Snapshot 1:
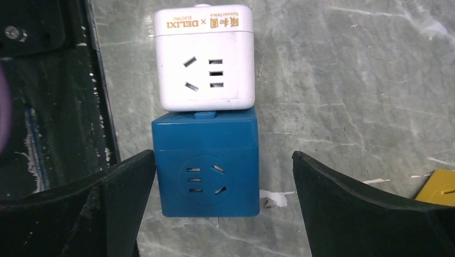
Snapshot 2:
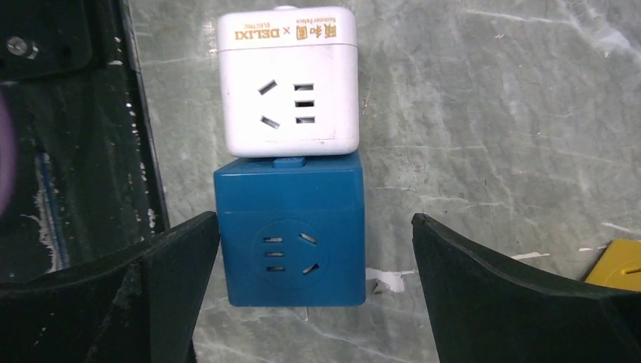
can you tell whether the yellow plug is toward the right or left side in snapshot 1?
right
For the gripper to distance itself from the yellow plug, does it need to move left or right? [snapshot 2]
left
